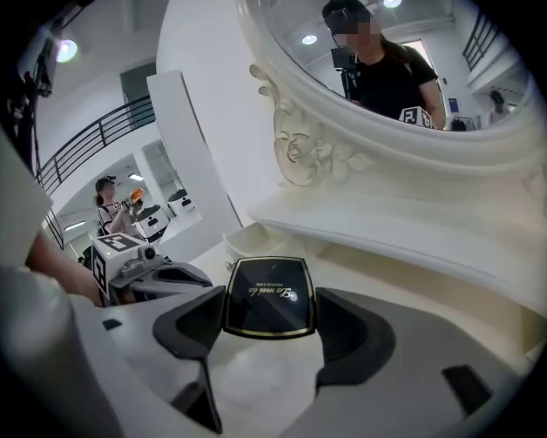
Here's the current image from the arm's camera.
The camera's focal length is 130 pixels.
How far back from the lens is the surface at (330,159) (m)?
It's roughly 0.216m from the lens.
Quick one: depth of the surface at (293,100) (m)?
Around 0.190m.
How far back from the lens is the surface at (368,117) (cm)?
Around 12.5cm.
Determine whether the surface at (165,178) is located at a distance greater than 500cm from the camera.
no
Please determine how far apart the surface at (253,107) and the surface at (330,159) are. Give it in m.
They're about 0.304m apart.
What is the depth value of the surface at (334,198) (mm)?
Looks like 226mm.
